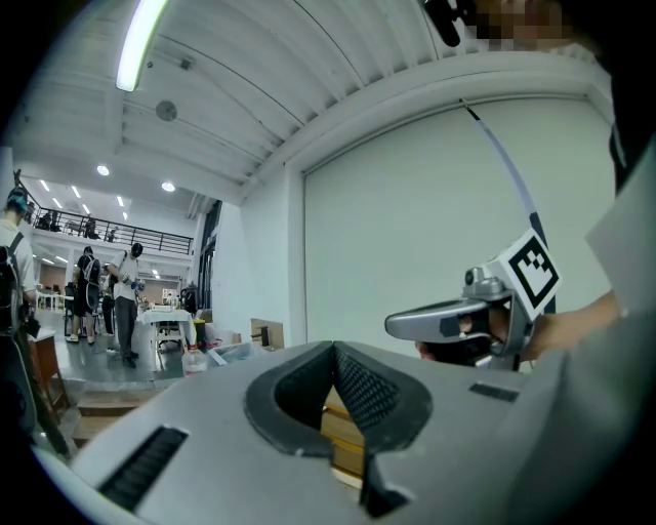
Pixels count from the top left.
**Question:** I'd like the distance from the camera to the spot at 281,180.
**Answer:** About 1.59 meters from the camera.

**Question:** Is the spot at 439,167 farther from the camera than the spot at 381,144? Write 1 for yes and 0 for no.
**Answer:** 0

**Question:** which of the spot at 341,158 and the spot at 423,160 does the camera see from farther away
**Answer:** The spot at 341,158, by depth.

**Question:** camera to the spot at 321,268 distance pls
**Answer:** Maybe 1.31 meters.

